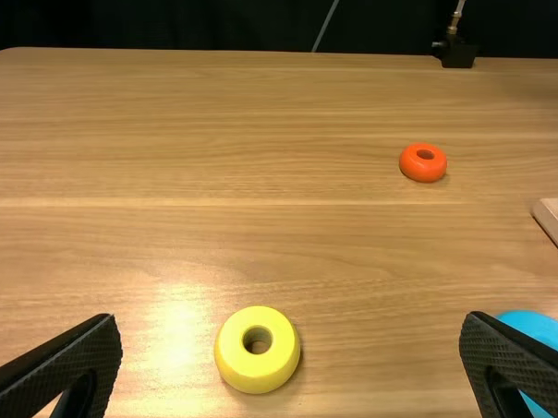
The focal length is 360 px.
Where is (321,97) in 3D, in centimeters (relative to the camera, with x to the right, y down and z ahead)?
(5.5, -14.2, 45.8)

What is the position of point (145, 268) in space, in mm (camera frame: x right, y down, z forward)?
(-95, 43, 257)

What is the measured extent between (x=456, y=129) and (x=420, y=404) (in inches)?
12.53

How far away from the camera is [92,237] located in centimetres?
27.8

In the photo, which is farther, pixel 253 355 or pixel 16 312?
pixel 16 312

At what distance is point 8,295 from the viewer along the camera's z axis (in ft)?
0.79

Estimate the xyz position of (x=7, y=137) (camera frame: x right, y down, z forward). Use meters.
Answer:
(-0.282, -0.075, 0.378)

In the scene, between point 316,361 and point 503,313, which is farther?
point 503,313

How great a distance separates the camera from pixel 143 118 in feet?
1.34

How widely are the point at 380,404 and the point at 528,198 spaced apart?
24.4 cm

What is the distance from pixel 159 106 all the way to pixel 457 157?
0.34 meters

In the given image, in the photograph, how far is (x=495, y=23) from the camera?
2.178 feet

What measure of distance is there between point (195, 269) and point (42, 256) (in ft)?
0.37

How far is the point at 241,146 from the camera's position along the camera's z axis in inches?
14.68

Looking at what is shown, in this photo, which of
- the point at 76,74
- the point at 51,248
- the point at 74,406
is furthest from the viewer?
the point at 76,74

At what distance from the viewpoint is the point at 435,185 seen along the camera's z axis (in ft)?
1.09

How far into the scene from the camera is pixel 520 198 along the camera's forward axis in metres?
0.32

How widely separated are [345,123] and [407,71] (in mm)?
189

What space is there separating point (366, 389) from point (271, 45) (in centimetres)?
64.4

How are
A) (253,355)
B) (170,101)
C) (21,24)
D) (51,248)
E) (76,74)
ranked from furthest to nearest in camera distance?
(21,24)
(76,74)
(170,101)
(51,248)
(253,355)

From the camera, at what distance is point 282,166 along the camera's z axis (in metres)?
0.35

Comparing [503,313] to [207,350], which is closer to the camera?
[207,350]

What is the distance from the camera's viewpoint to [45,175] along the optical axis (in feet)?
1.09
